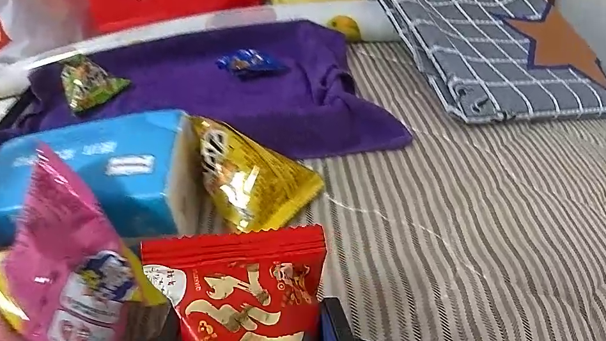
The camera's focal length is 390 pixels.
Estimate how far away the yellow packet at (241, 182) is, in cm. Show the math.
Actual size ≈ 4.9 cm
Endpoints: (223, 217), (261, 146)
Apparent size = √((261 − 223)² + (217 − 146)²) = 81 px
Distance = focal length × actual size ÷ apparent size = 390 × 4.9 ÷ 81 = 23.6 cm
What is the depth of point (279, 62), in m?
0.383
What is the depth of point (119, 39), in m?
0.427
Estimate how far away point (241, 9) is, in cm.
42.8
